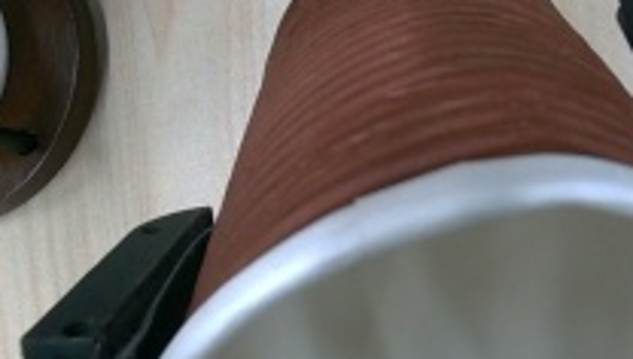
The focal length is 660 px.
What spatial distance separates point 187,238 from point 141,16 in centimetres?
15.0

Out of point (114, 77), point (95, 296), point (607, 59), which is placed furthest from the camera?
point (114, 77)

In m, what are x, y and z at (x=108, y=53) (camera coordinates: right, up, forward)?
(-0.066, 0.040, 0.222)

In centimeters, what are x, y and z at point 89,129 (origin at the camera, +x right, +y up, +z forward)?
(-7.2, 1.6, 22.2)

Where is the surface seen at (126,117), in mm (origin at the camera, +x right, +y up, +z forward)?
(-60, 20, 220)

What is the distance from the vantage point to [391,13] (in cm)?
7.9

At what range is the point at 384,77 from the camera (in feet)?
0.21

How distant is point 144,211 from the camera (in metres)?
0.22

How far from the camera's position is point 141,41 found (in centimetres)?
22.0

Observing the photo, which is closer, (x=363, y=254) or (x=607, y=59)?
(x=363, y=254)

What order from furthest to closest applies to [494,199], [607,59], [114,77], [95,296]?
[114,77] > [607,59] > [95,296] > [494,199]

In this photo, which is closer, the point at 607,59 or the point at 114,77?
the point at 607,59

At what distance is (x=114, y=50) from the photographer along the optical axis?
0.726 feet

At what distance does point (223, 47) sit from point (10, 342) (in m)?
0.12

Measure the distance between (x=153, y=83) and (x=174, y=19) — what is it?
2.1 cm

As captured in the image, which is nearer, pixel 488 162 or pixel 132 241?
pixel 488 162

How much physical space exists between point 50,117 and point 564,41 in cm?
17.4

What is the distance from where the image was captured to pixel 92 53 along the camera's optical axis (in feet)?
0.72

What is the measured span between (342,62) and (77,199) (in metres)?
0.17

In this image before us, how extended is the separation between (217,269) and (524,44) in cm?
4.0

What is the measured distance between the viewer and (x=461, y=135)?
5.4cm

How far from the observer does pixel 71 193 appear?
0.731 ft

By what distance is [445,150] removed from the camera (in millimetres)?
52
